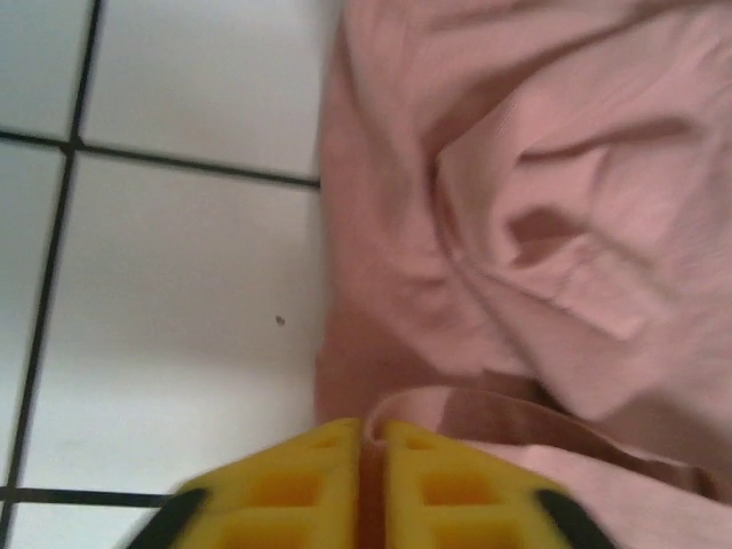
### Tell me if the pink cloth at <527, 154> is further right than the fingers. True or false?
True.

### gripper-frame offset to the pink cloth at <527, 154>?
Right by 5.1 cm, up by 4.3 cm, forward by 7.8 cm.

